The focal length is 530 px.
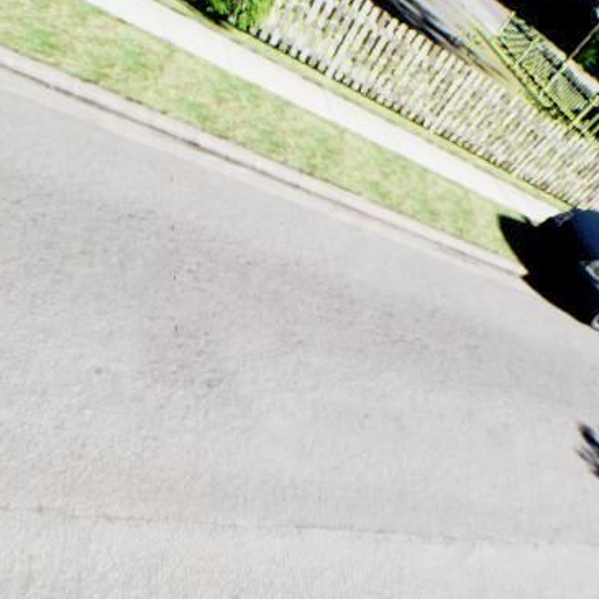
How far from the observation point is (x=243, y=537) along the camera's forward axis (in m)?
3.13

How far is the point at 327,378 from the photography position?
4590 millimetres

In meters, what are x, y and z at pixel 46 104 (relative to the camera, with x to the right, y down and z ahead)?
(-2.43, -1.83, 5.23)

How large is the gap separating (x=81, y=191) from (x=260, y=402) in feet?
7.93

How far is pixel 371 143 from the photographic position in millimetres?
8848

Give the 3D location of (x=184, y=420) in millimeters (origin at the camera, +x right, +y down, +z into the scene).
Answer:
(-799, 852, 3514)

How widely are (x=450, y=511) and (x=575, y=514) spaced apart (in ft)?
5.79

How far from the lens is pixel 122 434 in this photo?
3.20m

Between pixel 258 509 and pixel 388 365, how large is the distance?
2.31m

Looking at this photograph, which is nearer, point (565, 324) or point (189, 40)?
point (189, 40)

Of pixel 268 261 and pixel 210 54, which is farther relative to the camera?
pixel 210 54

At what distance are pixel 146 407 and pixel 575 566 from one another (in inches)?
161

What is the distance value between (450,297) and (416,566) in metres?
3.94

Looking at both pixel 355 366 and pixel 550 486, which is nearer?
pixel 355 366

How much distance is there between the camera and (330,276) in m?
5.77

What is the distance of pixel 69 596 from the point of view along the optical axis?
2.42 metres

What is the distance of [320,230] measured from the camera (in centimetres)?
634

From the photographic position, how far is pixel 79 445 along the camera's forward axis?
300 centimetres

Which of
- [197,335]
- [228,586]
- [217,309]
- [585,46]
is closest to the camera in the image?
[228,586]

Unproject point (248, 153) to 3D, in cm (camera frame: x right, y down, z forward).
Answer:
(-62, -166, 644)

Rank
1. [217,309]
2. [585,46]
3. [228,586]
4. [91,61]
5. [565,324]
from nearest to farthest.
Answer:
[228,586] → [217,309] → [91,61] → [565,324] → [585,46]

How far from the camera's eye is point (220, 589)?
2830 millimetres

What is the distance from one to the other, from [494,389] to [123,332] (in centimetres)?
417
